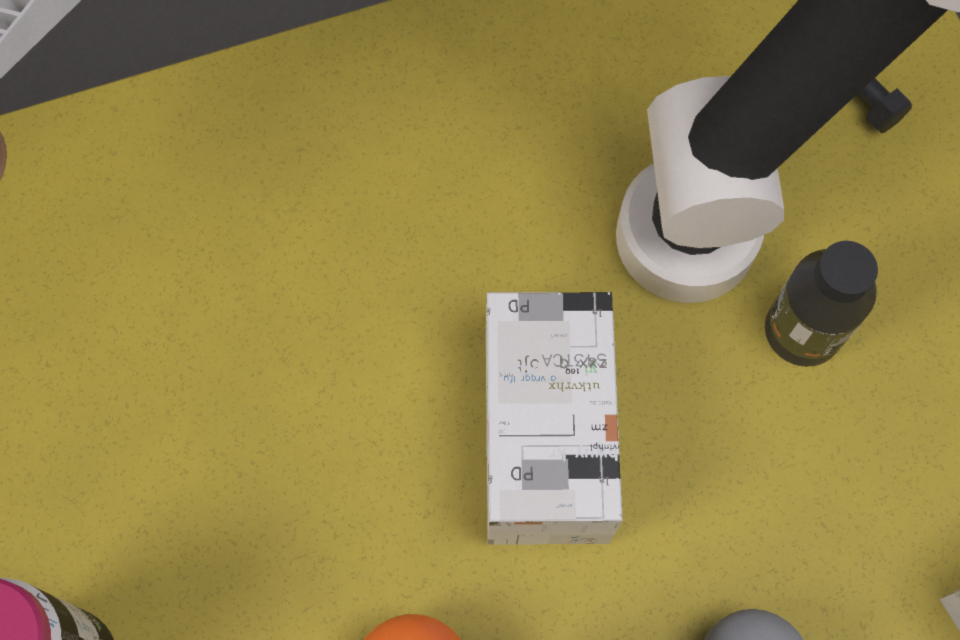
(1) Can you tell how far the point at (561,298) is from the camera?
(A) 28 inches (B) 13 inches
Solution: A
(2) Judging from the image, how far is the bottle @ (822,303) from the box @ (551,419)?
(A) 1 inch (B) 2 inches (C) 3 inches (D) 6 inches
Solution: D
(3) dist the point at (650,126) to the point at (104,85)?
(A) 28 inches (B) 14 inches
Solution: B
(4) Is the box @ (551,419) more than 66 inches from where the picture was taken?
(A) No (B) Yes
Solution: A
(5) Where along the depth axis is the bottle @ (822,303), counting from the camera?
(A) 14 inches (B) 4 inches (C) 27 inches (D) 7 inches
Solution: C
(6) What's the camera's distance to the point at (589,400)?
(A) 57 inches (B) 13 inches (C) 27 inches (D) 6 inches
Solution: C
(7) How far off is the point at (443,220) from whoever took this picture?
(A) 66 inches (B) 31 inches
Solution: B
(8) distance camera the point at (856,546)
(A) 4 inches (B) 29 inches (C) 8 inches (D) 15 inches
Solution: B
